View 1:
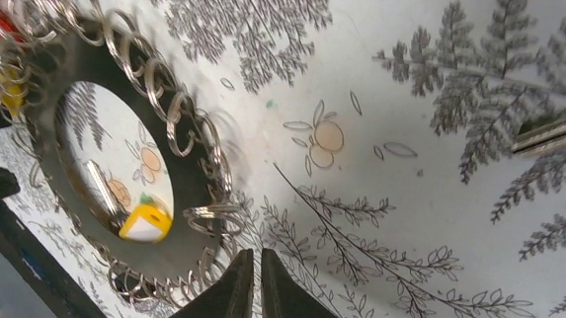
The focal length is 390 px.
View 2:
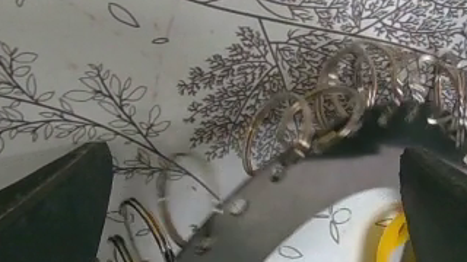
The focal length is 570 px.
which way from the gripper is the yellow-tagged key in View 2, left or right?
right
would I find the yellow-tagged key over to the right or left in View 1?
left
